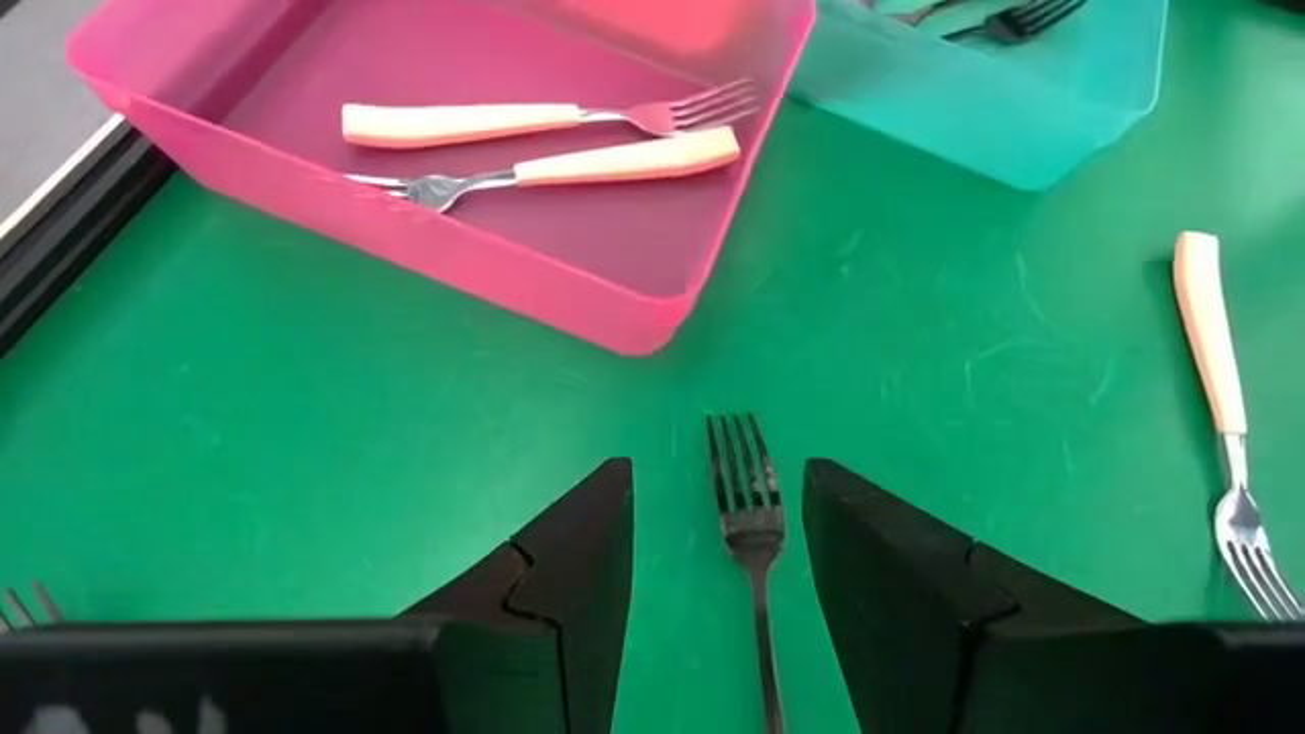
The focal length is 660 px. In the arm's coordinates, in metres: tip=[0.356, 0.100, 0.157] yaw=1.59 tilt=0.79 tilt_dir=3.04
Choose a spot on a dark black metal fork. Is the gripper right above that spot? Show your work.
Dark black metal fork: at (745, 518)
Where the gripper would land: (639, 598)
Gap right in the picture ≈ 0.041 m
Gap up in the picture ≈ 0.029 m
Picture right, in the arm's axes = (cos(yaw), sin(yaw)) = (cos(1.59), sin(1.59)) = (-0.019, 1.000)
Picture up, in the arm's axes = (-sin(yaw), cos(yaw)) = (-1.000, -0.019)
Move = gap right · picture right + gap up · picture up = 0.041 · (-0.019, 1.000) + 0.029 · (-1.000, -0.019) = (-0.030, 0.040) m
New position = tip + move = (0.356, 0.100) + (-0.030, 0.040) = (0.326, 0.140) m
Length of the move = √((-0.030)² + 0.040²) = 0.050 m
Lined up (within 0.02 m)? 0.050 ≥ 0.02, so no
